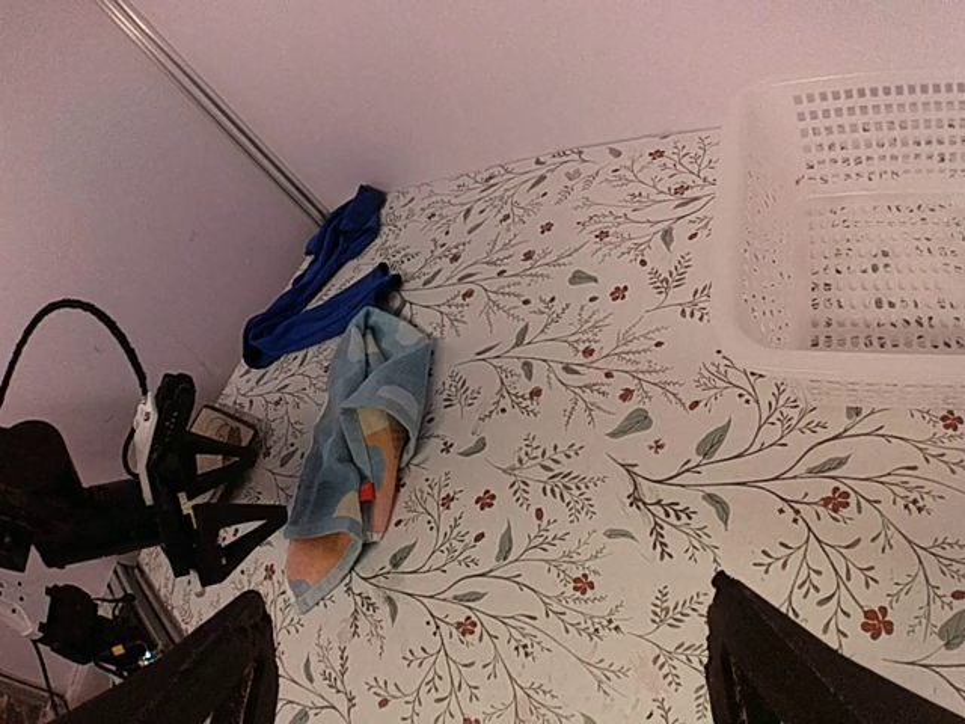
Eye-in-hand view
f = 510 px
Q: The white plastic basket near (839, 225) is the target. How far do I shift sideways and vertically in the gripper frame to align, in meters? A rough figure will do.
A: 0.28 meters right; 0.04 meters up
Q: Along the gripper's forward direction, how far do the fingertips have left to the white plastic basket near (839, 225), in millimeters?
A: 276 millimeters
